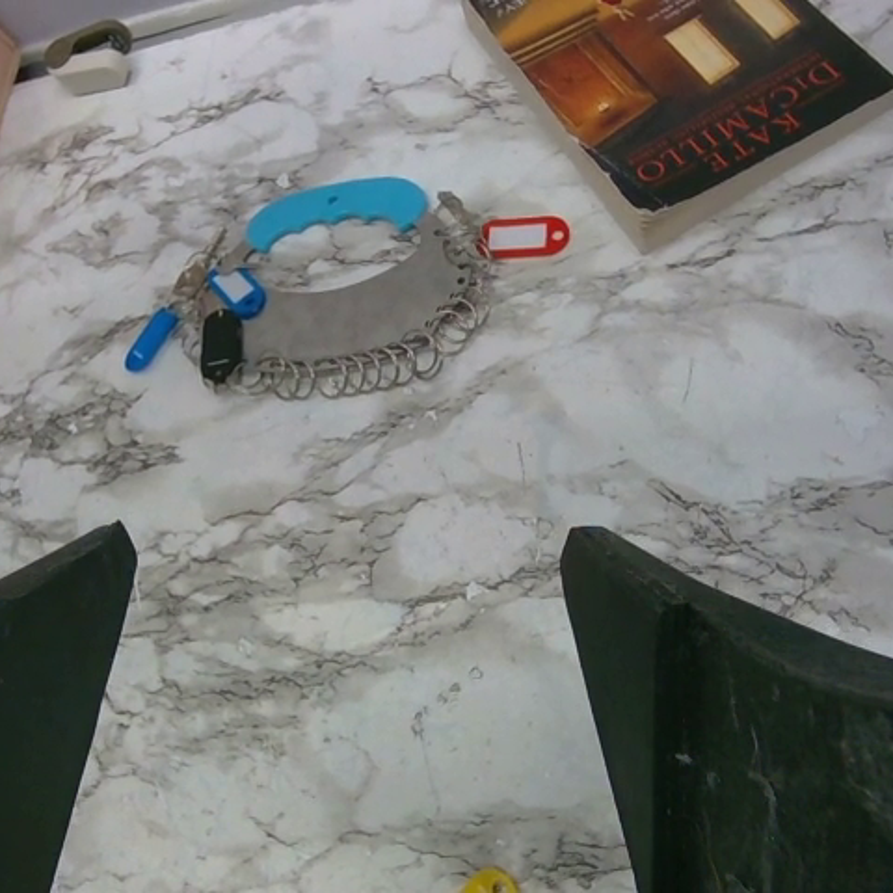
**Question:** How far does the book at [674, 75] lie from the point of view of this shot? Measure in mm. Roughly is fine. Answer in a sentence.
**Answer:** It's 361 millimetres away.

**Question:** Which way should the end effector shift to line up with the book at [674, 75], left or right? Tell me briefly.
**Answer:** Hmm, right.

